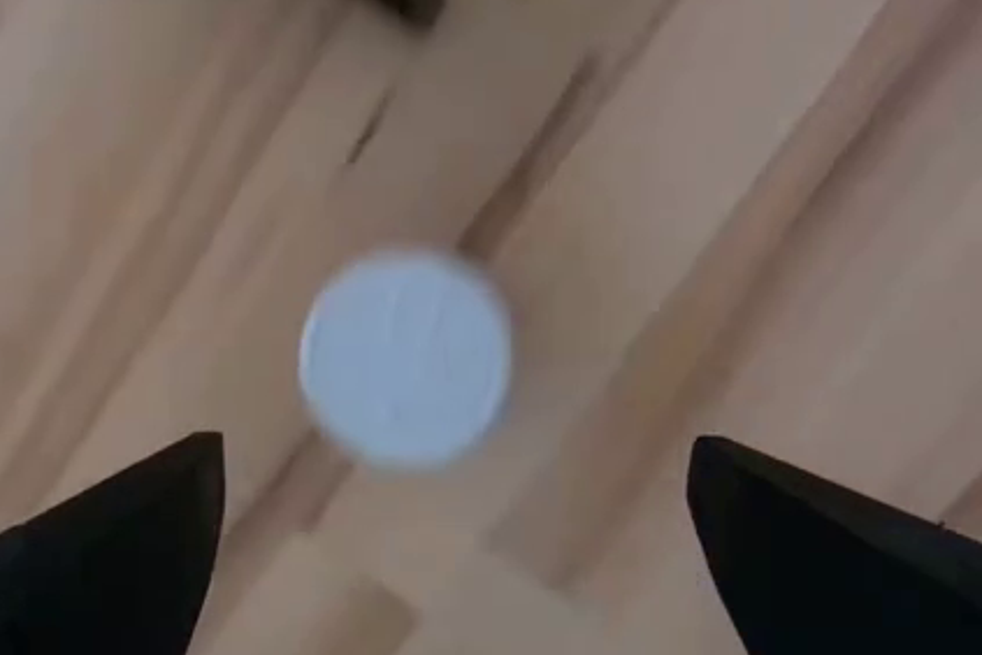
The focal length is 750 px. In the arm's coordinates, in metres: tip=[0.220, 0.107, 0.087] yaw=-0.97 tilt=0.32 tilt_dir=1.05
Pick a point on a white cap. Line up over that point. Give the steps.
White cap: at (407, 337)
Spot straight below the gripper: (481, 449)
Gap right in the image: about -0.014 m
Gap up in the image: about 0.019 m
Image right, in the arm's axes = (cos(yaw), sin(yaw)) = (cos(-0.97), sin(-0.97)) = (0.565, -0.825)
Image up, in the arm's axes = (-sin(yaw), cos(yaw)) = (0.825, 0.565)
Move = gap right * image right + gap up * image up = -0.014 * (0.565, -0.825) + 0.019 * (0.825, 0.565) = (0.008, 0.022) m
New position = tip + move = (0.220, 0.107) + (0.008, 0.022) = (0.228, 0.129) m
Length of the move = sqrt(0.008^2 + 0.022^2) = 0.023 m
Lined up before moving (within 0.02 m)? 0.023 >= 0.02, so no
